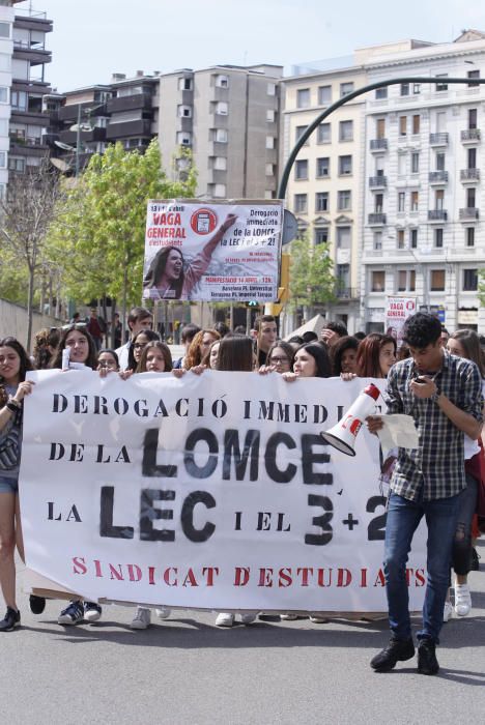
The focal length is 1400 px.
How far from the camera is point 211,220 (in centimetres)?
1694

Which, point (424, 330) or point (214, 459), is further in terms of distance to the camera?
point (214, 459)

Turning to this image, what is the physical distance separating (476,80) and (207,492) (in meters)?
14.1

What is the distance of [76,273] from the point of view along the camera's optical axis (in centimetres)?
6341

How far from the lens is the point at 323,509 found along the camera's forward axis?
8.66m

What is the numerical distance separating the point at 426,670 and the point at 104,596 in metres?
2.16

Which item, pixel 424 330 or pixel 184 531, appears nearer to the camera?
pixel 424 330

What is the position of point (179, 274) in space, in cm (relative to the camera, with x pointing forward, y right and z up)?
(1691, -76, 106)

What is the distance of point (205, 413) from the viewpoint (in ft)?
28.7

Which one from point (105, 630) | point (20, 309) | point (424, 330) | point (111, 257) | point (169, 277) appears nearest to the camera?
point (424, 330)

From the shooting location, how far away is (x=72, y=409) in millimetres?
8734

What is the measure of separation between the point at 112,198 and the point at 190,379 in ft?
171

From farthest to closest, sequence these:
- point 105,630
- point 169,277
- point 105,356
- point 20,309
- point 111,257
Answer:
point 111,257, point 20,309, point 169,277, point 105,356, point 105,630

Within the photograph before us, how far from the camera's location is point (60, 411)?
343 inches

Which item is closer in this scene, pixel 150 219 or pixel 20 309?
pixel 150 219

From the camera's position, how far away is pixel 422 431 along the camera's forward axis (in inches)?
283

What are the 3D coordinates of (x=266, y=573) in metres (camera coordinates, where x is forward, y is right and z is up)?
(8.48, 0.15, -1.27)

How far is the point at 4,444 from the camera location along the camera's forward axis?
28.0 ft

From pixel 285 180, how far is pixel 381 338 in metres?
12.5

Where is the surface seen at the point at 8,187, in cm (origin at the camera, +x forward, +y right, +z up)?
(7831, -1305, 975)

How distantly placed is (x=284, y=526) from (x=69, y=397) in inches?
61.3

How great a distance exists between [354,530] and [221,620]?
0.99 m

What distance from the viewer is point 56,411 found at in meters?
8.71
